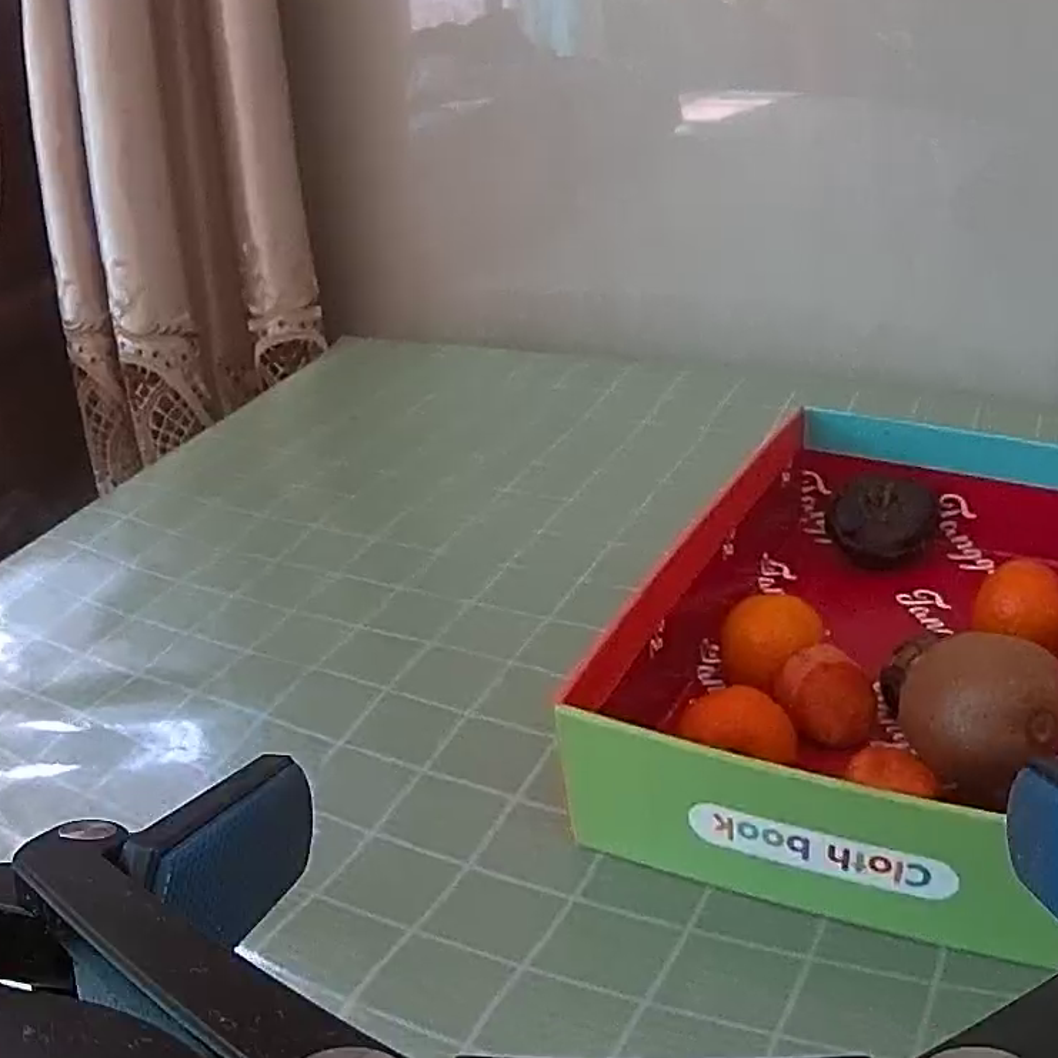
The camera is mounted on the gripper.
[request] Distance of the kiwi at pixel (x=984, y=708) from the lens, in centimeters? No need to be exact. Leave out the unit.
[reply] 30
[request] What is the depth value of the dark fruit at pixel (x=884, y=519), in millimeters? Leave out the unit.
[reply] 450
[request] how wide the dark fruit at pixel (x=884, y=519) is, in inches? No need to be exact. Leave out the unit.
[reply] 2
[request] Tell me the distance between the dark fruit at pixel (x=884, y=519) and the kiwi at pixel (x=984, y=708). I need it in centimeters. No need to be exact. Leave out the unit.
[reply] 16
